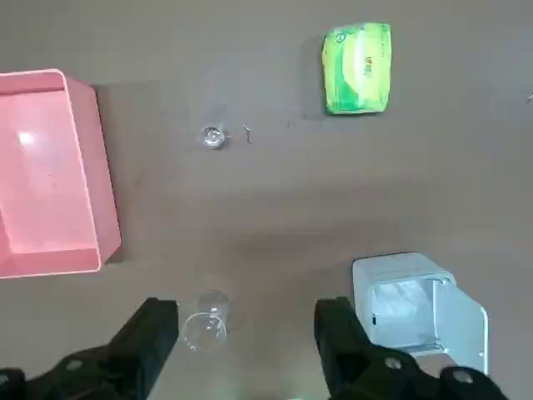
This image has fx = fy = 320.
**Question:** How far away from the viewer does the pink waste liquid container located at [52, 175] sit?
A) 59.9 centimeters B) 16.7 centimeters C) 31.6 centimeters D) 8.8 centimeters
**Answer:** A)

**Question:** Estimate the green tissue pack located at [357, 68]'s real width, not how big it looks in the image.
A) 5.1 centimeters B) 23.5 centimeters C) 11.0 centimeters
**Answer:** C)

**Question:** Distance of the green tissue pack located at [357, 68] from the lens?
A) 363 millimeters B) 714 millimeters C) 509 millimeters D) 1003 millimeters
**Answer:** C)

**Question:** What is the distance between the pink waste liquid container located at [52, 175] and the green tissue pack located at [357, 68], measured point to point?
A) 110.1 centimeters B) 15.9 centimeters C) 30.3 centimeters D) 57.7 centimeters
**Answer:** D)

